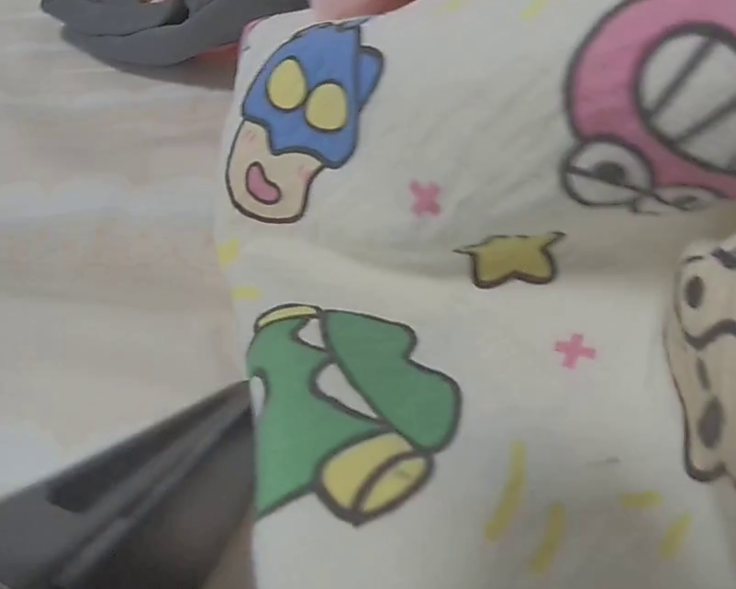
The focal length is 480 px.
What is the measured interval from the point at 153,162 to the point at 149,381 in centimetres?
8.0

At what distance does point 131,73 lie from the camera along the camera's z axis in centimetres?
19.2

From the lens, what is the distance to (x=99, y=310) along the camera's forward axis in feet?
0.343

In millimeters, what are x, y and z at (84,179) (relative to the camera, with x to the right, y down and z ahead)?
(-87, -30, 138)

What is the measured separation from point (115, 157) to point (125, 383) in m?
0.087

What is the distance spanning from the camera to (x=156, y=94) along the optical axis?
179 millimetres

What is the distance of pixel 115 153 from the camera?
14.9 centimetres

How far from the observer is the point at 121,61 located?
202 mm

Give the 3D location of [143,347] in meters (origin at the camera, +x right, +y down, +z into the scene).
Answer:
(-0.046, 0.012, 0.100)

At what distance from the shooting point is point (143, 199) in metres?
0.131

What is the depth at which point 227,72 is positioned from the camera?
0.615 feet

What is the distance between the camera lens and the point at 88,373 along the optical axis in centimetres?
9.5

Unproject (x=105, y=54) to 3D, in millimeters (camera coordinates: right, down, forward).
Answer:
(-131, -103, 200)

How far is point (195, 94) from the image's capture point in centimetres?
17.8
